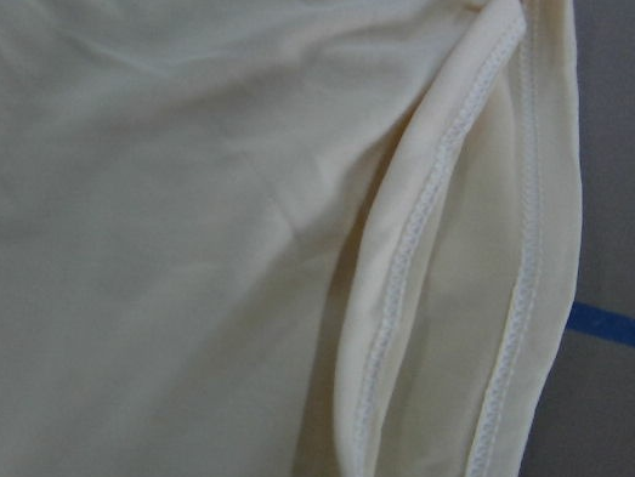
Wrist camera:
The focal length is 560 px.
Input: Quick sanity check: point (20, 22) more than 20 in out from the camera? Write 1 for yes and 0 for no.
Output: 0
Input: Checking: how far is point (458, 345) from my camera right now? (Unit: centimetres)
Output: 18.4 cm from the camera.
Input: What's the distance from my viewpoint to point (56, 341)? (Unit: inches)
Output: Close to 6.7 in.
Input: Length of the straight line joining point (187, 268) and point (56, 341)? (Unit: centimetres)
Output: Close to 4.5 cm.
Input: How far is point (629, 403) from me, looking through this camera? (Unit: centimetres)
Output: Roughly 18.7 cm.
